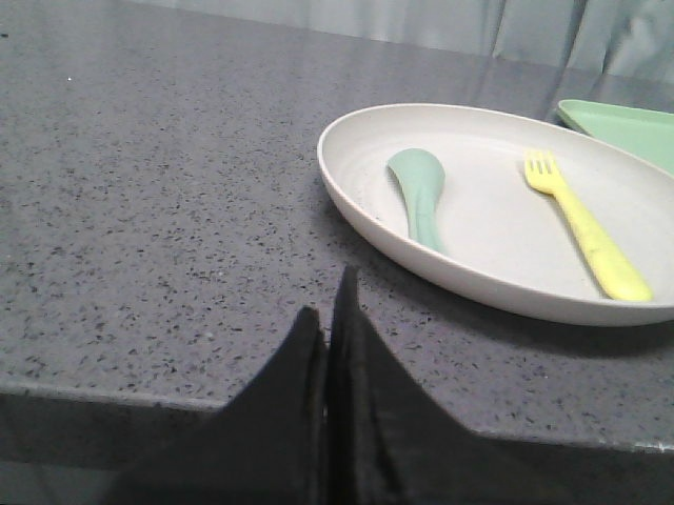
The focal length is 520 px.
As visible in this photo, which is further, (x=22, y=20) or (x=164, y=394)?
(x=22, y=20)

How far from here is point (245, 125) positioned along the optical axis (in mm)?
380

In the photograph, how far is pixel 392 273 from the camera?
246 millimetres

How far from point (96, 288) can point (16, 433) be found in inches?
2.27

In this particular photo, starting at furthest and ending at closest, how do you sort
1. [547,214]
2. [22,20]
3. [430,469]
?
[22,20], [547,214], [430,469]

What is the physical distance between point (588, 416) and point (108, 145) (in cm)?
29.0

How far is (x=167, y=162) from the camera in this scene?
310 mm

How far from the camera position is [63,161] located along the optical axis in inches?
11.54

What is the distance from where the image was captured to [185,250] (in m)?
0.237

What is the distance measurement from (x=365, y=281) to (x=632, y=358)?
116mm

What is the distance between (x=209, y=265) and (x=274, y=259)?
0.098 ft

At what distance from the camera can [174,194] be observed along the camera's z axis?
0.280 meters

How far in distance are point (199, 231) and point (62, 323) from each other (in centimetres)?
7.8

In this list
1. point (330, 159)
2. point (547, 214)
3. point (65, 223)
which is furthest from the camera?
point (547, 214)

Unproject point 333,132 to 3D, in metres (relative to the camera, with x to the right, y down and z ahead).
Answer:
(-0.003, -0.059, 0.311)

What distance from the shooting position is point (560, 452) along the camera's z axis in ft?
0.580

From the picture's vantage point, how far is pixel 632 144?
47.1cm

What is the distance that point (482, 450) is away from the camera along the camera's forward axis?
0.221 feet

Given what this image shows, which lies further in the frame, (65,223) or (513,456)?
(65,223)

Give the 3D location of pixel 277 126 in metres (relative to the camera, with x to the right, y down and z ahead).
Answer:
(-0.045, -0.077, 0.387)

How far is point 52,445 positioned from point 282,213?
0.148 meters

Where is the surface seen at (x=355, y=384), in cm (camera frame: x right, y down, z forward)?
(0.3, 2.6, 8.7)
